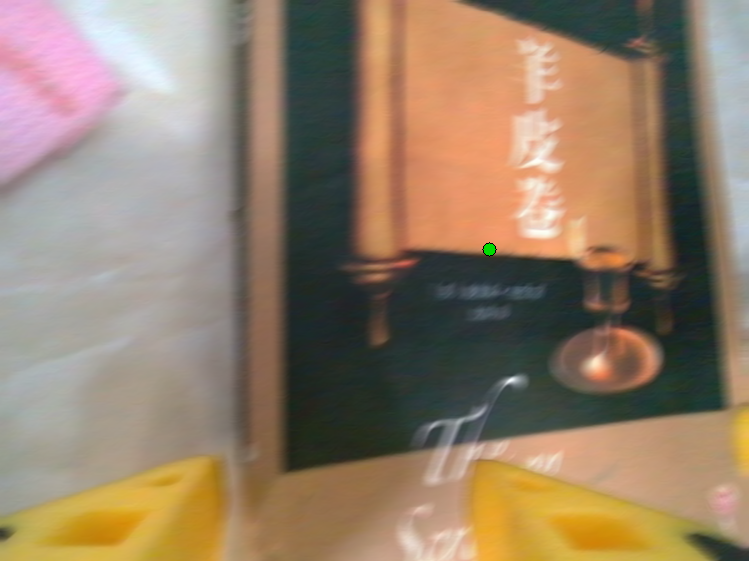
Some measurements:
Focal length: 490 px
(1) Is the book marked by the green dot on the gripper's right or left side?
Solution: Right
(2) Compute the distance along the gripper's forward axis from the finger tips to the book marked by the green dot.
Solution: ~3.5 cm
